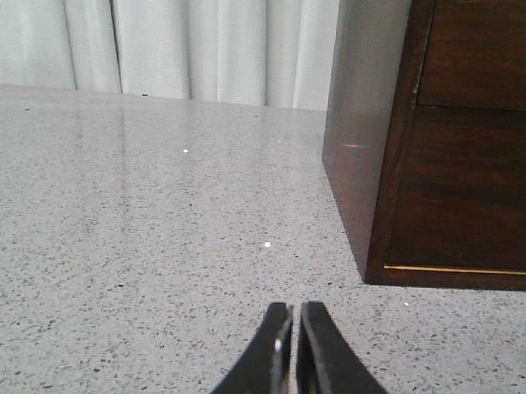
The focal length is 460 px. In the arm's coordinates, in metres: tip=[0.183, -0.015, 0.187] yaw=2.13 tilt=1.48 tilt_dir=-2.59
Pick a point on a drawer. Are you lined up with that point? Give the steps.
Drawer: pixel (494, 51)
Where the gripper would land if lowered straight down: below the picture
Error right in the picture: about 0.099 m
Error up in the picture: about 0.159 m
Picture right, in the arm's axes = (cos(yaw), sin(yaw)) = (cos(2.13), sin(2.13)) = (-0.531, 0.848)
Picture up, in the arm's axes = (-sin(yaw), cos(yaw)) = (-0.848, -0.531)
Move = error right * picture right + error up * picture up = 0.099 * (-0.531, 0.848) + 0.159 * (-0.848, -0.531) = (-0.187, 0.000) m
New position = tip + move = (0.183, -0.015) + (-0.187, 0.000) = (-0.004, -0.015) m
Distance to move = sqrt((-0.187)^2 + 0.000^2) = 0.187 m
Lined up (within 0.02 m)? 0.187 >= 0.02, so no
